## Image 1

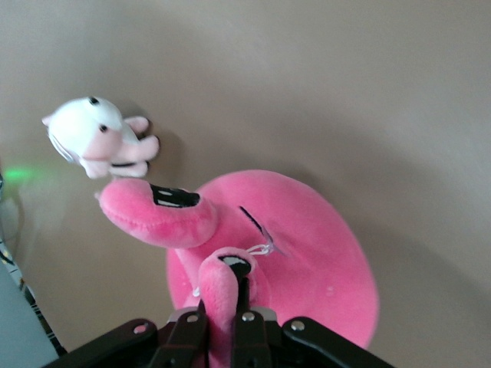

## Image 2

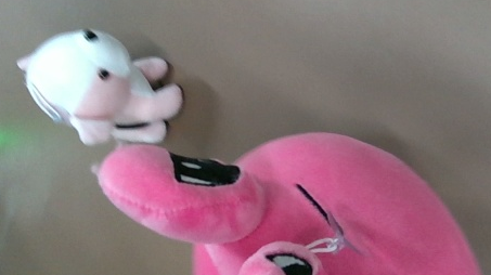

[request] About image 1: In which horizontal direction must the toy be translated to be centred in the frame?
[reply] right
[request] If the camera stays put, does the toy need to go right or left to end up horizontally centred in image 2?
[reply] right
